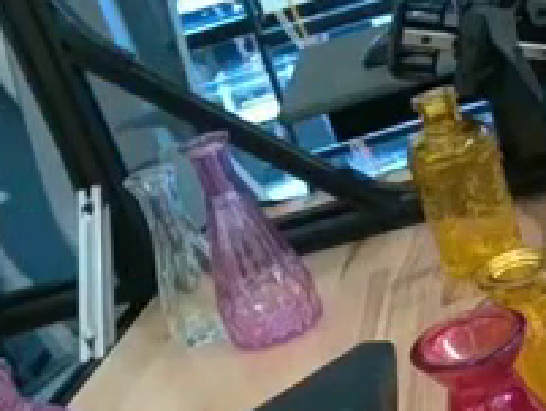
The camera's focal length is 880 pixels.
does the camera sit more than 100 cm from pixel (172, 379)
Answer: No.
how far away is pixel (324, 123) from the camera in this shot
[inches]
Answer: 45.6 in.
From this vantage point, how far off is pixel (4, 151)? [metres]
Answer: 2.186 m.
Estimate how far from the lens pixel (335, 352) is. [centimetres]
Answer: 58.6 cm.
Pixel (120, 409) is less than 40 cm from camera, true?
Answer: No.
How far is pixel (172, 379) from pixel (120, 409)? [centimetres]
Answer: 3.7 cm.
